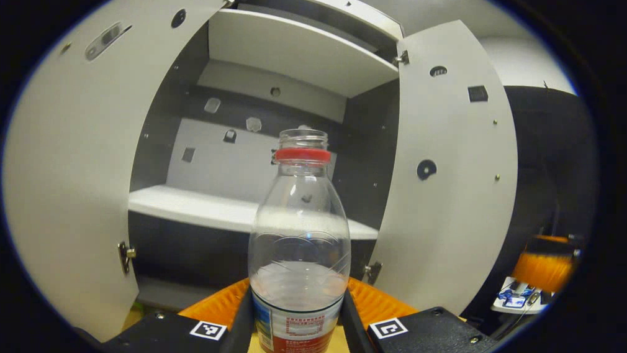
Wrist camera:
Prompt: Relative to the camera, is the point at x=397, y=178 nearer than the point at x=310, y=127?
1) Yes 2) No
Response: 1

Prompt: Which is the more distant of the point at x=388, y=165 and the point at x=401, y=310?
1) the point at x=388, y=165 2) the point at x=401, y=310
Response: 1

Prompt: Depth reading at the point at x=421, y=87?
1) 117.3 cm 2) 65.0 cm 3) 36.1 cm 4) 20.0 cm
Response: 3

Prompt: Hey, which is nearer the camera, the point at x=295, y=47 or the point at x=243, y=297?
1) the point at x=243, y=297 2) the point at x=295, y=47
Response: 1

